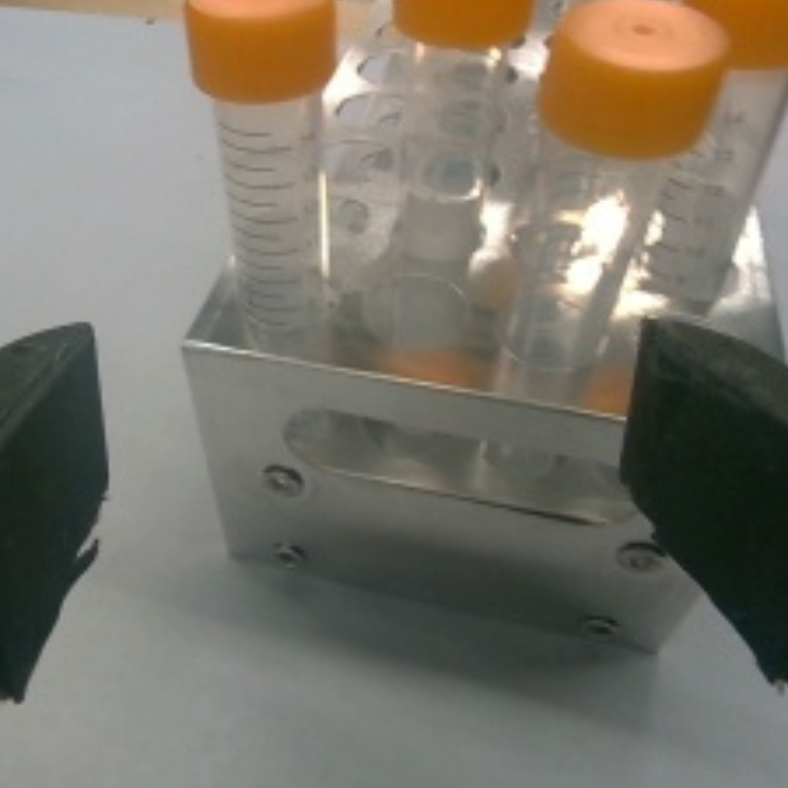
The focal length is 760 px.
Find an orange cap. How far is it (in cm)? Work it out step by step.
Location: (257, 12)
Edge pixels: (190, 35), (334, 35)
Span in the image = 334 - 190 = 144 px
Actual span ≈ 1.9 cm
Distance = focal length × actual span / span in the image = 760 × 1.9 / 144 = 10.0 cm
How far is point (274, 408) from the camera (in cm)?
14.0
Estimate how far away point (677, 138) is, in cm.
9.0
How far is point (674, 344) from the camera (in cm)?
9.1
